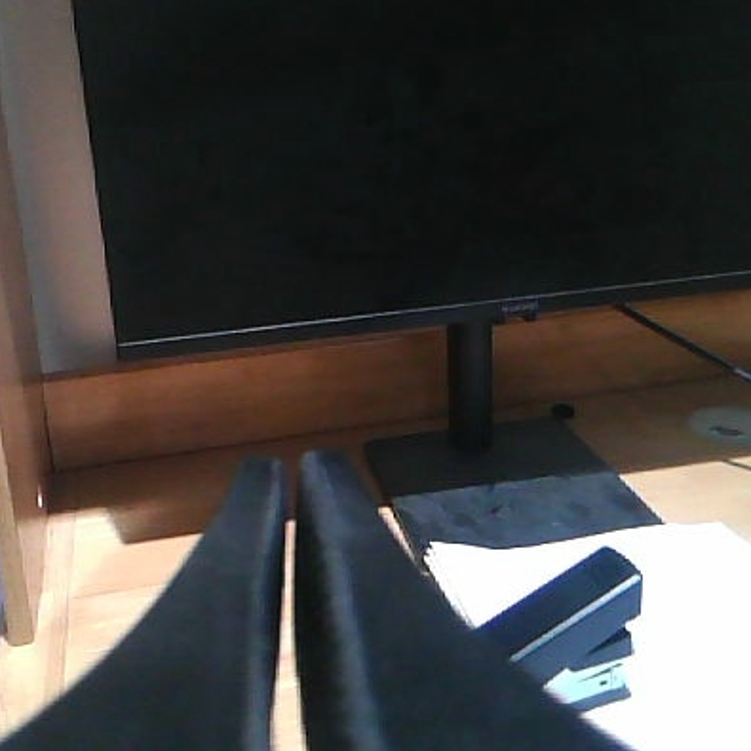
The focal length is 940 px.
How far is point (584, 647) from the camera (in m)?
0.473
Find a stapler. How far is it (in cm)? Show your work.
Location: (563, 634)
Edges: (546, 585), (619, 698)
Size in the image = √((619 - 546)² + (698 - 585)²) = 135 px
Real size ≈ 6.6 cm
Depth = focal length · real size / size in the image = 940 · 6.6 / 135 = 46.0 cm
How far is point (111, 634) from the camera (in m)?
0.582
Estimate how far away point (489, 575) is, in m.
0.577
